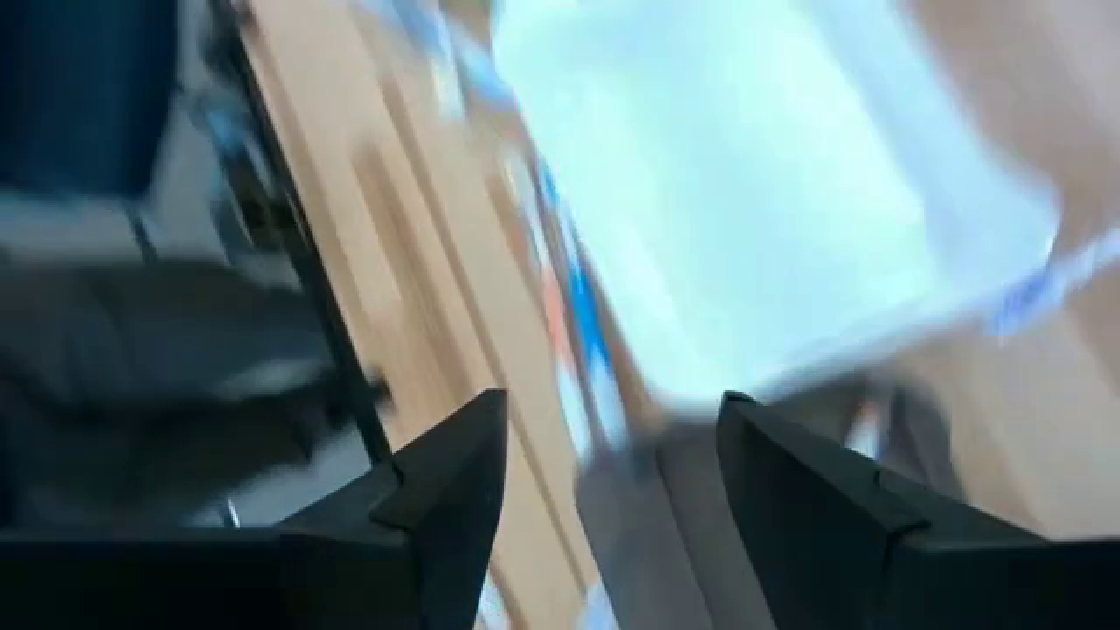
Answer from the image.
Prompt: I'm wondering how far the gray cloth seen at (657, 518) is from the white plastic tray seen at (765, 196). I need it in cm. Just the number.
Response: 17.5

